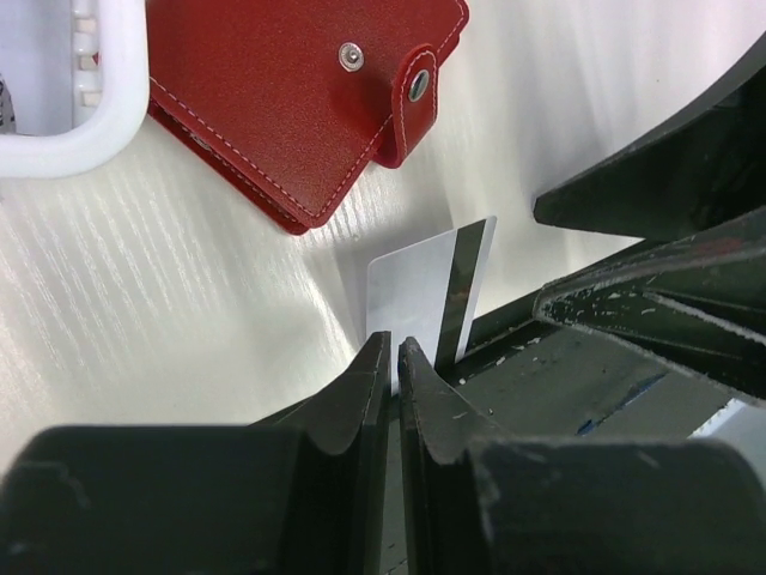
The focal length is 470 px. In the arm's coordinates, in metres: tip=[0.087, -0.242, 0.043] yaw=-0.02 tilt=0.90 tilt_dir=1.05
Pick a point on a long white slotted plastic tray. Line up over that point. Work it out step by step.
Long white slotted plastic tray: at (78, 107)
Where the gripper would land: (348, 330)
Gap right in the image ≈ -0.081 m
Gap up in the image ≈ 0.071 m
Image right, in the arm's axes = (cos(yaw), sin(yaw)) = (cos(-0.02), sin(-0.02)) = (1.000, -0.020)
Image up, in the arm's axes = (-sin(yaw), cos(yaw)) = (0.020, 1.000)
Move = gap right × image right + gap up × image up = -0.081 × (1.000, -0.020) + 0.071 × (0.020, 1.000) = (-0.080, 0.073) m
Goal = tip + move = (0.087, -0.242) + (-0.080, 0.073) = (0.007, -0.169) m
Length of the move = √((-0.080)² + 0.073²) = 0.108 m
Lined up before the move (within 0.02 m)? 0.108 ≥ 0.02, so no
